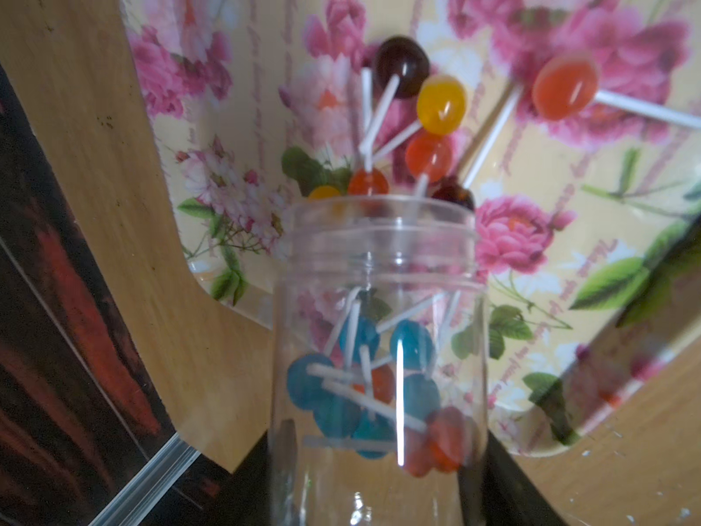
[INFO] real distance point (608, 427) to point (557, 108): 0.125 metres.
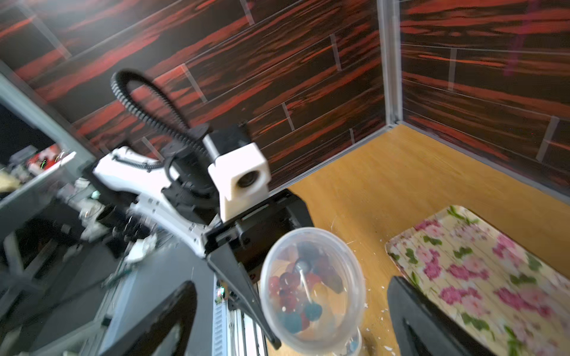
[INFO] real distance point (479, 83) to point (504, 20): 0.129 metres.
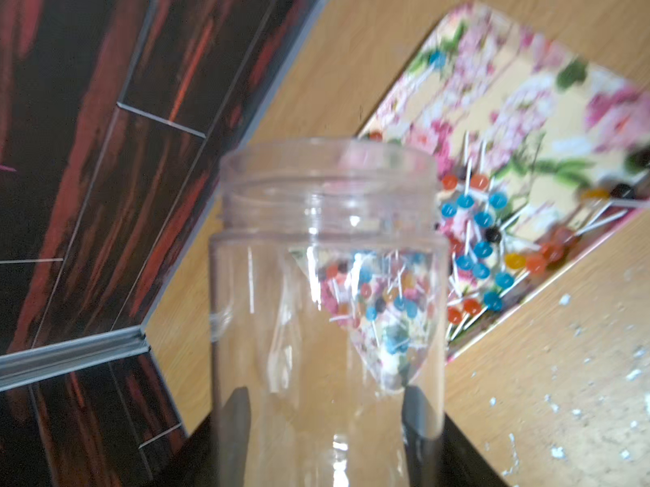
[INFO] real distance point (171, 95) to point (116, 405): 0.542 metres.
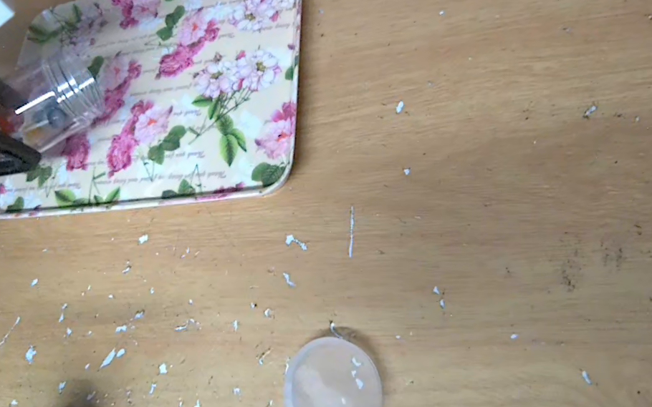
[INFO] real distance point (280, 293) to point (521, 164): 0.162 metres.
